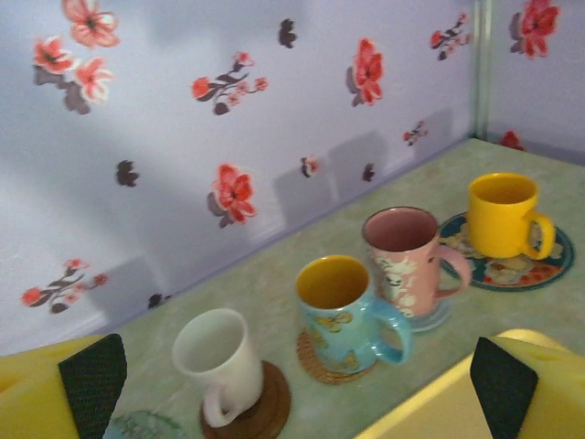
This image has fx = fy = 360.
- closer to camera (the spot at pixel 37,49 vs the spot at pixel 314,197): spot at pixel 37,49
- sensor-to-spot at pixel 26,208 distance (inches): 19
- direct distance the spot at pixel 553,93–the spot at pixel 423,214 (inches): 19
- larger camera distance the spot at pixel 423,214 or the spot at pixel 520,354: spot at pixel 423,214
- distance camera to the spot at pixel 313,88 (inches): 25
- the spot at pixel 553,93 camera distance (inches): 27
